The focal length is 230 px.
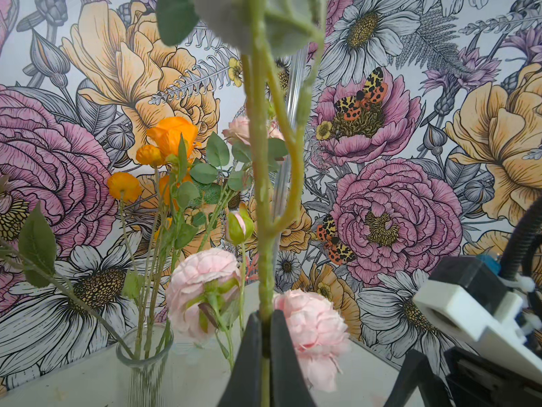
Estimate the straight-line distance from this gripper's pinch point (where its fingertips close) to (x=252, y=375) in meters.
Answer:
0.03

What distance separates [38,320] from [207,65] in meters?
0.63

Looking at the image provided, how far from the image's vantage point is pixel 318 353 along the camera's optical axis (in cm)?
17.3

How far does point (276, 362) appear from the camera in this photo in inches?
2.70

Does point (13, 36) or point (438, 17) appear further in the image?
point (438, 17)

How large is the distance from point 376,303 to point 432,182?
1.170 feet

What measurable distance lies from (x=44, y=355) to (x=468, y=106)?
1.04 m

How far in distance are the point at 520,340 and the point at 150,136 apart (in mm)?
418

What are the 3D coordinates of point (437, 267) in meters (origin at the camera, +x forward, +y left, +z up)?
(0.183, -0.130, -0.046)

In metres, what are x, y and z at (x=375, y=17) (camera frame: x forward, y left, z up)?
(0.645, -0.300, 0.499)

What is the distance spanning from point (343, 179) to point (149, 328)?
24.62 inches

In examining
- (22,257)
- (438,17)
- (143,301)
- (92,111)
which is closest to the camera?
(22,257)

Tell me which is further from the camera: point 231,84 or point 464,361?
point 231,84

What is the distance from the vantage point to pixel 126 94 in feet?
1.51

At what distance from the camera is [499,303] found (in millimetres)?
161

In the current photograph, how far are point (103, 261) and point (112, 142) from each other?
0.24 meters

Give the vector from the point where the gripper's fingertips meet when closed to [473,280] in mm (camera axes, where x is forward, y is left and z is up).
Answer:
(62, -139, -1)

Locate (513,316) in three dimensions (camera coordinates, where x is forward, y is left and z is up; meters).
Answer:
(0.158, -0.162, -0.070)

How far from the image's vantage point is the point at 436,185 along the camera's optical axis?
58.3cm

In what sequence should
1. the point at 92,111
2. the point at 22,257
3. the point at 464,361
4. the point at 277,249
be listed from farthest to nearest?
the point at 277,249 → the point at 92,111 → the point at 22,257 → the point at 464,361

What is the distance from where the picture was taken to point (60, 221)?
16.77 inches

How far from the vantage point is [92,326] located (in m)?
0.51

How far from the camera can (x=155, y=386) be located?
0.31m

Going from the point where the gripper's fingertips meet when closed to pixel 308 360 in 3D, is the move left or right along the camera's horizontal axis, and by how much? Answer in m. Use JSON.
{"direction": "right", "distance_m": 0.030}

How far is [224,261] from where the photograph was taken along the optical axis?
0.686 feet

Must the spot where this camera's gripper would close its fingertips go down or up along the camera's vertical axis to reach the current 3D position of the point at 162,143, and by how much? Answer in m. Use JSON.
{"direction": "up", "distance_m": 0.129}

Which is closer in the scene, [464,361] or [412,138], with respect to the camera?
[464,361]
